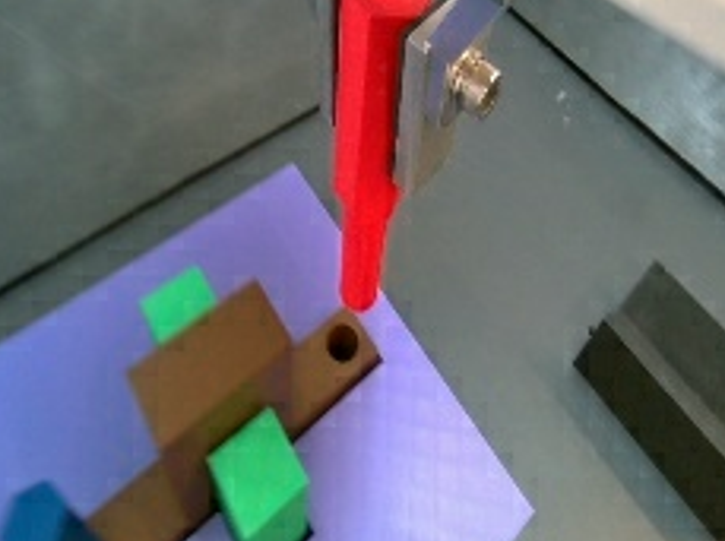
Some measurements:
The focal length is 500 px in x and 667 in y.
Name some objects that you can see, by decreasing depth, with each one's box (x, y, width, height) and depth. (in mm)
- brown block: [279, 310, 101, 130], 306 mm
- green block: [139, 266, 79, 79], 241 mm
- brown block: [130, 282, 161, 240], 196 mm

